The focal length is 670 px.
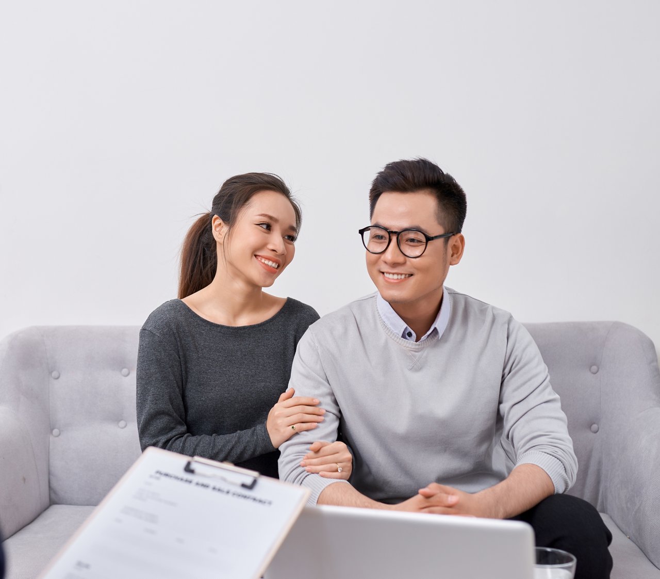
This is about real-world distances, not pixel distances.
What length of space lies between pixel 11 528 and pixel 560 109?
2123 millimetres

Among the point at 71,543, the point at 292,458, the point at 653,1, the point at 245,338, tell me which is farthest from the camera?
the point at 653,1

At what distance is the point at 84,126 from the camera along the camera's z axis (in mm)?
2379

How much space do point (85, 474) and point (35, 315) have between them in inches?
25.5

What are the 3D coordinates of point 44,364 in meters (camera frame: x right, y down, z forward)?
(-0.93, 0.24, 2.18)

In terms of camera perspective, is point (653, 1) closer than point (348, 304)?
No

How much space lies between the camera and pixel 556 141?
221 centimetres

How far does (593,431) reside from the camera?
6.86ft

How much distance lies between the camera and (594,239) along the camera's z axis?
87.6 inches

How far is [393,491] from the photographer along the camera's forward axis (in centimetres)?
161

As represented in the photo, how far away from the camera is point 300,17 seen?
2.28m

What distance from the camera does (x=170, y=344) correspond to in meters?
1.74

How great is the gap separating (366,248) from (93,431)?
3.77ft

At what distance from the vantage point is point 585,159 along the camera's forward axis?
2.21 metres

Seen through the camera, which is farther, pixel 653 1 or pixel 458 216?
pixel 653 1

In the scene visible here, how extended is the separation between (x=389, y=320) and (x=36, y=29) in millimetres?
1713

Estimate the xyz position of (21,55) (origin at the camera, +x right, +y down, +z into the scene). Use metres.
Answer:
(-1.10, -0.83, 2.39)

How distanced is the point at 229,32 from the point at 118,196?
690 millimetres

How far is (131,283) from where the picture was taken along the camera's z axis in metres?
2.38

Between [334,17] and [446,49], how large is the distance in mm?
391

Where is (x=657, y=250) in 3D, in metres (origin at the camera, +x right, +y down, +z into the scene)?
(1.08, -0.13, 2.22)

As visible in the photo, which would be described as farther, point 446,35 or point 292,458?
point 446,35

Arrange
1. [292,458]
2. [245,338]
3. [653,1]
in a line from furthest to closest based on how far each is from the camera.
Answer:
[653,1], [245,338], [292,458]
